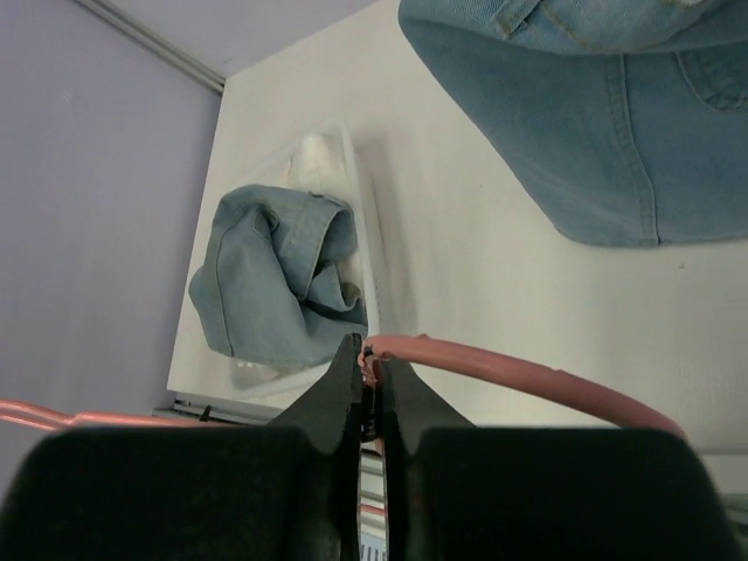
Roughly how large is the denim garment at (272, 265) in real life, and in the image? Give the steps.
Physical size ≈ 22.3 cm
Edge pixels: (263, 186), (284, 367)
Size in pixels = sqrt((284 - 263)^2 + (367 - 186)^2) = 182 px
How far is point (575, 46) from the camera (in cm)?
18.7
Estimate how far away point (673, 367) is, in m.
0.420
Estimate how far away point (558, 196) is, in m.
0.410
